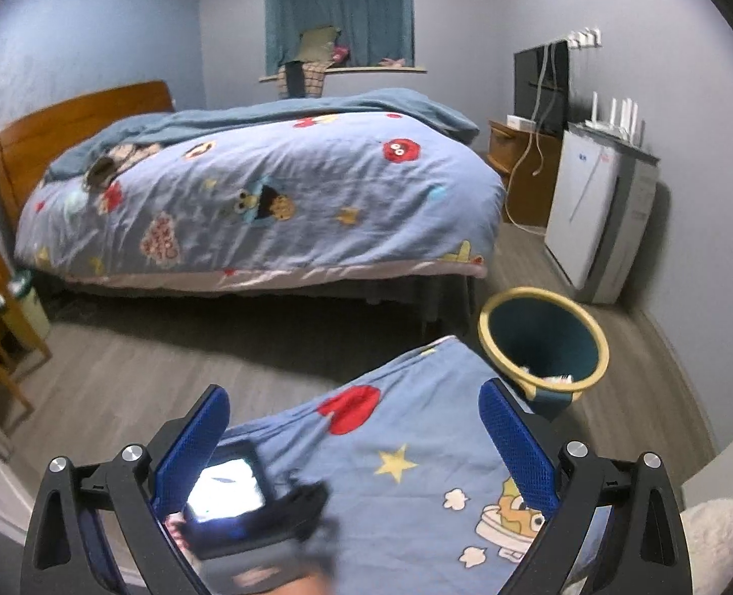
Is point (570, 313) in front of the white appliance at pixel (593, 218), as seen from the camera? Write 1 for yes and 0 for no.
Answer: 1
Is the teal trash bin at pixel (544, 350) in front of the wooden cabinet at pixel (522, 178), as seen from the camera? Write 1 for yes and 0 for no.
Answer: 1
Is the bed at pixel (265, 208) in front of point (250, 523), as seen from the camera? Write 1 for yes and 0 for no.
Answer: 0
Is point (595, 231) in front of point (387, 71), as seen from the camera? Write 1 for yes and 0 for no.
Answer: 1
